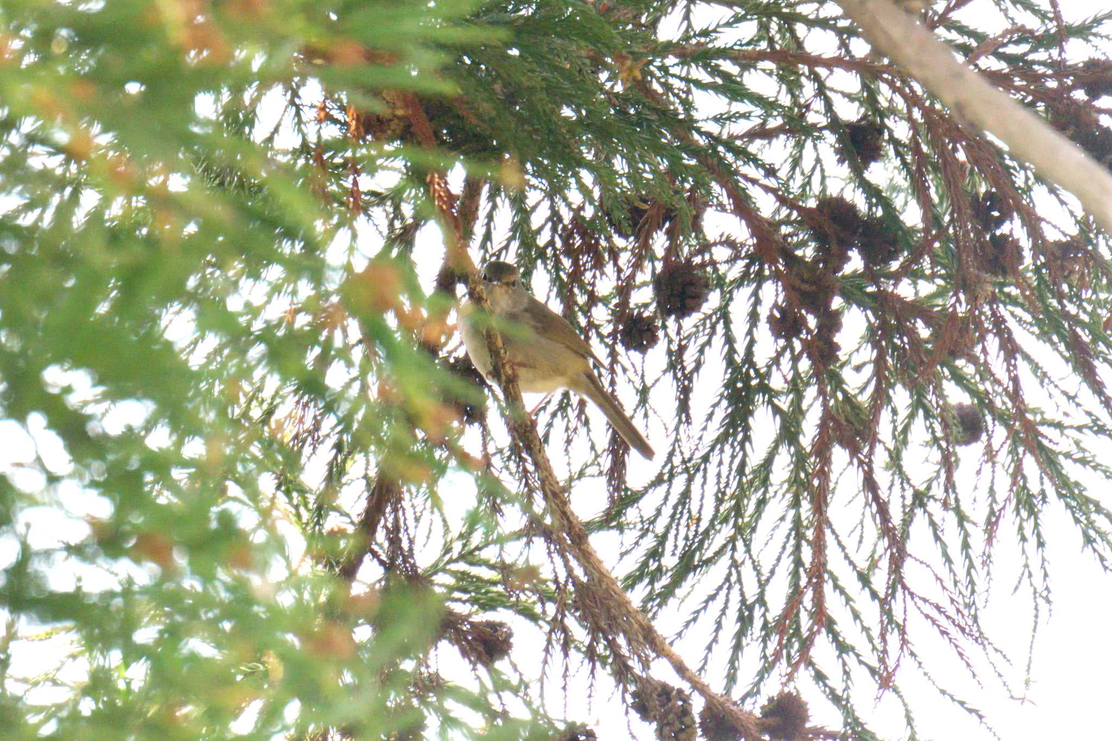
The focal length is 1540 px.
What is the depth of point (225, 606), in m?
0.379
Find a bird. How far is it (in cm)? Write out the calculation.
Location: (539, 347)
Endpoints: (481, 273), (653, 453)
Span in pixels = sqrt((653 - 481)**2 + (453 - 273)**2) = 249 px
Physical span ~ 13.0 cm
Depth = focal length * physical span / span in pixels = 1540 * 13.0 / 249 = 80.4 cm
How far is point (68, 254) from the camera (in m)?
0.380
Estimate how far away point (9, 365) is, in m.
0.375
